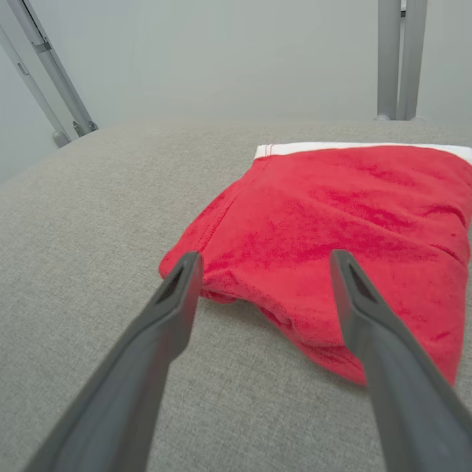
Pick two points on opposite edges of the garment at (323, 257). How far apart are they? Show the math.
Actual size ≈ 16.0 cm
Edges: (175, 244), (467, 270)
Size in pixels = √((467 − 175)² + (270 − 244)²) = 293 px
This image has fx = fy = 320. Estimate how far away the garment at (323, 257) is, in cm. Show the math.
Distance from the camera = focal length × actual size ÷ size in pixels = 320 × 16.0 ÷ 293 = 17.5 cm
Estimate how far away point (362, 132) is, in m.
0.36
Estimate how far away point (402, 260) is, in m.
0.16
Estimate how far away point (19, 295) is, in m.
0.28
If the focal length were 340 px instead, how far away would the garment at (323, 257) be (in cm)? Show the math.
Distance from the camera = focal length × actual size ÷ size in pixels = 340 × 16.0 ÷ 293 = 18.6 cm
